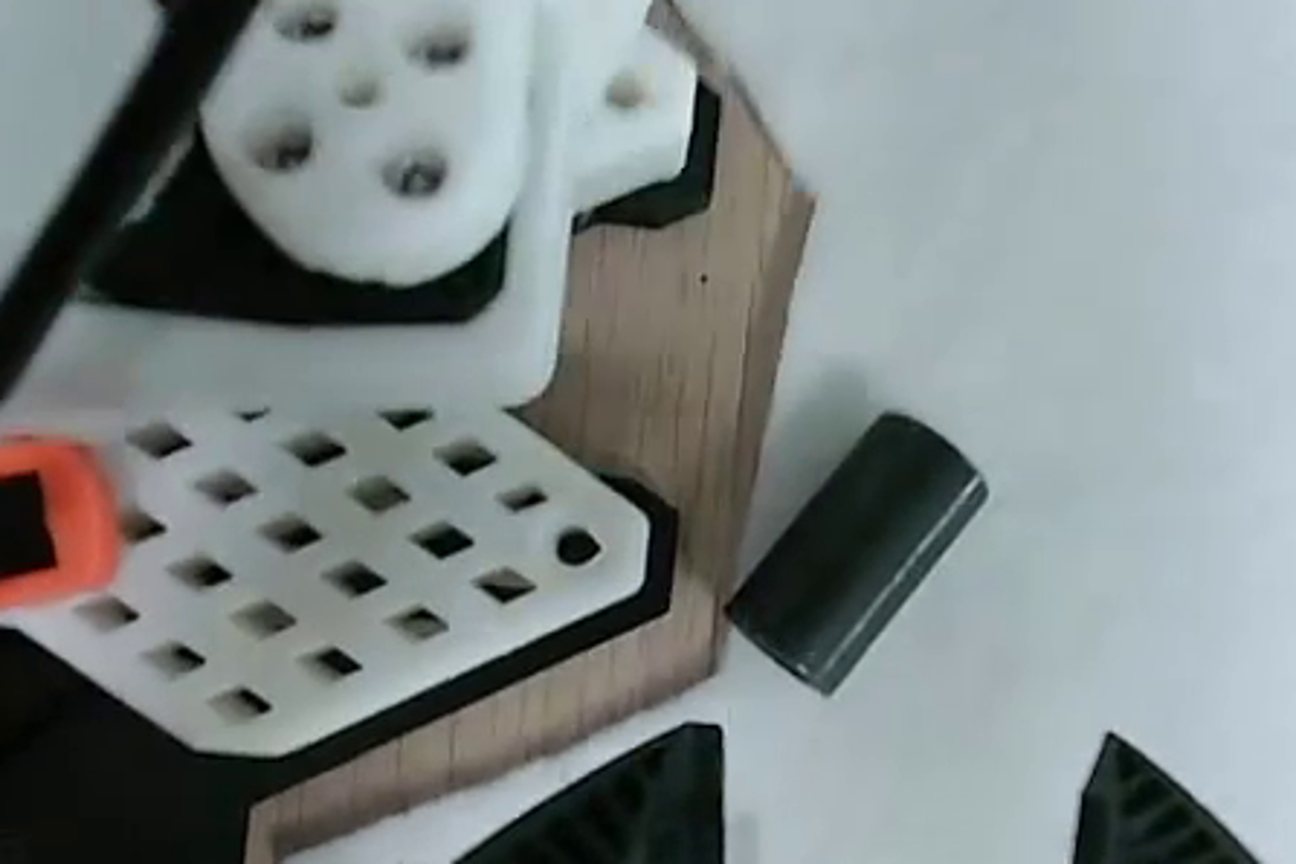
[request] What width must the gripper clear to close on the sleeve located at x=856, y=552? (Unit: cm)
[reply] 2
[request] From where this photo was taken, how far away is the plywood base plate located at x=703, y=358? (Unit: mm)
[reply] 177
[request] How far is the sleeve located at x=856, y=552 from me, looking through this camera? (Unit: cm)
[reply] 16
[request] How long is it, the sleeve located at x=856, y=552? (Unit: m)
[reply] 0.03
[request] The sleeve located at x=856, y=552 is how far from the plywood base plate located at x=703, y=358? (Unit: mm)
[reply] 37
